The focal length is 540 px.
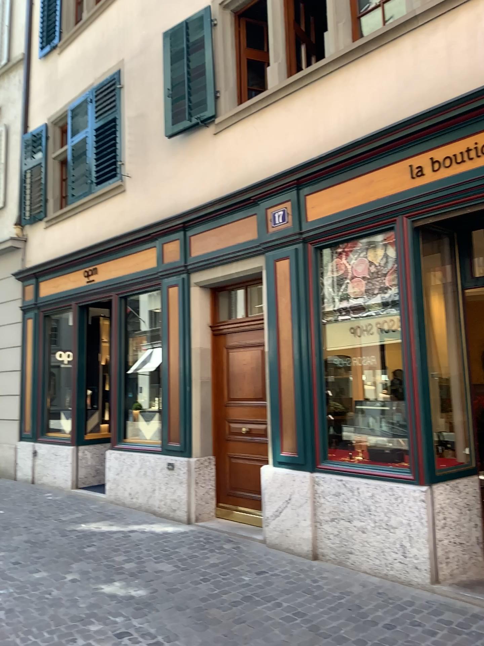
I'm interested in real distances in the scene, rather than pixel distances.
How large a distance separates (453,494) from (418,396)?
2.77 ft

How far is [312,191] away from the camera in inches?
193

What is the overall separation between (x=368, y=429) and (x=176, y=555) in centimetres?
203

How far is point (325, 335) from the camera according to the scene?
4973 millimetres

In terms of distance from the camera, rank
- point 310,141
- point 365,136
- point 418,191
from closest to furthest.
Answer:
point 418,191 < point 365,136 < point 310,141

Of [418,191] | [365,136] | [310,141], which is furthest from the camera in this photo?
[310,141]

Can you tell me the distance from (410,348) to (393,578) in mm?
1752

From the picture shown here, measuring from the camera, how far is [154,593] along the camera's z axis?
13.0 ft

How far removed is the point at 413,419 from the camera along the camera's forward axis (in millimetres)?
4152

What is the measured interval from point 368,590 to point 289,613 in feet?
2.22

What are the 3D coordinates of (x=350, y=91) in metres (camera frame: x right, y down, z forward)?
(0.93, -2.00, 4.68)

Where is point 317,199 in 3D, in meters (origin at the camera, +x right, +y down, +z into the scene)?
(0.68, -1.10, 4.88)

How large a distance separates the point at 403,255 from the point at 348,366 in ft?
3.85

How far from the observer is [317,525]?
466 centimetres

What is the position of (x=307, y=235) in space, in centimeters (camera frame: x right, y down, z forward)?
(60, -80, 497)

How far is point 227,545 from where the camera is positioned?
499cm

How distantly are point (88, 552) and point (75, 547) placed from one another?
7.6 inches

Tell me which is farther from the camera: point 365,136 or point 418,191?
point 365,136

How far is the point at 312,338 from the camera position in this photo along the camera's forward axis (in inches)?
195

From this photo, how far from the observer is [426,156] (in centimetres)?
416

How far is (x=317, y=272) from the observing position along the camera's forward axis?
5.00 m
